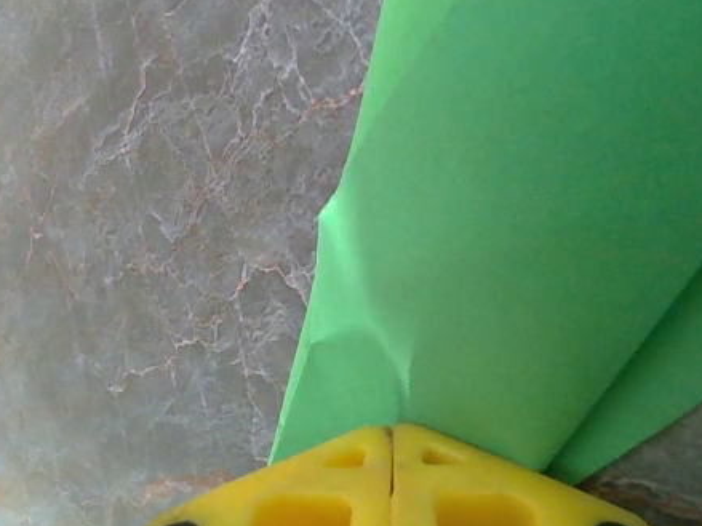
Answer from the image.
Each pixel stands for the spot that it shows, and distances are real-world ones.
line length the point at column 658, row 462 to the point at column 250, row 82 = 9.1 centimetres
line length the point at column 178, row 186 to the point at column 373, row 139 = 7.0 centimetres
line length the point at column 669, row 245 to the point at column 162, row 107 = 11.7 centimetres
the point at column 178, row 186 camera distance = 14.2 centimetres
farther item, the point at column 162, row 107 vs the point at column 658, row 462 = the point at column 162, row 107
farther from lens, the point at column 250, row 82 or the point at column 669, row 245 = the point at column 250, row 82
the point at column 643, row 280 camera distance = 6.4 centimetres
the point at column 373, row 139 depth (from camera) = 8.7 centimetres
